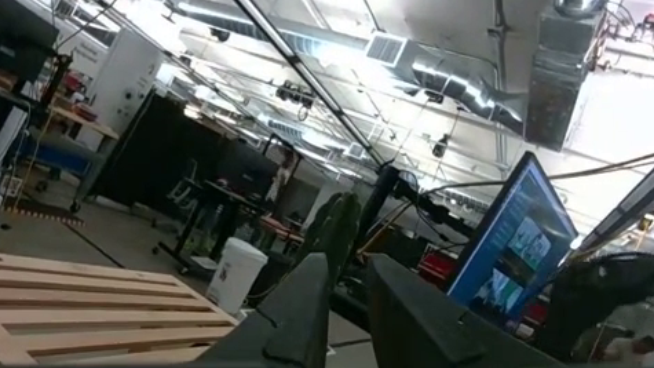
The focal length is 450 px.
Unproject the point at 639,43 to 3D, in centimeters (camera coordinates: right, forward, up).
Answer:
(194.9, 286.6, 87.7)

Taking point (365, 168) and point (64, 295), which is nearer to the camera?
point (64, 295)

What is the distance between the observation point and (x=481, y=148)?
4944 mm

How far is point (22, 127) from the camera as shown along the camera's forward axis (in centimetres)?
326.1

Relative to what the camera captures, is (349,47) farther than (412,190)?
Yes

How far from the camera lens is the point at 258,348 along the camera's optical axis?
6.1 cm

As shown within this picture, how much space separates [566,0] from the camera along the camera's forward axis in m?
2.426

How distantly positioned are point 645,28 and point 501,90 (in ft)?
3.873

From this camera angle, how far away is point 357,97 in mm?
5180

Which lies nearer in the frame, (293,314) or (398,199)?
(293,314)

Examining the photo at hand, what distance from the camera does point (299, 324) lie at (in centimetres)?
6.9

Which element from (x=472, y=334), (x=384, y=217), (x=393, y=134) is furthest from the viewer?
(x=393, y=134)

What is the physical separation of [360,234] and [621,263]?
82.5 centimetres

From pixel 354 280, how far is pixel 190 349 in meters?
1.214

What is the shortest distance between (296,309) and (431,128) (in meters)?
5.104

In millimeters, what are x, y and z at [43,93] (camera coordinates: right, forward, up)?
(-2146, 3275, 688)

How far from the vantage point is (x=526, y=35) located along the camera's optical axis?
3225 millimetres

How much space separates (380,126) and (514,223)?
4.097 metres

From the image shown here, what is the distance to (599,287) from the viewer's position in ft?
2.135

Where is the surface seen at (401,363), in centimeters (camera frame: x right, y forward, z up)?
(1.3, 7.9, -3.2)

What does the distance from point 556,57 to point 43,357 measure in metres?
3.133

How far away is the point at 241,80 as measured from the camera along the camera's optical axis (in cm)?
536.6

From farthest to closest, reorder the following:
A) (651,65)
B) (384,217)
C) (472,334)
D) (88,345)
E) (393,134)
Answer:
(393,134), (651,65), (384,217), (88,345), (472,334)
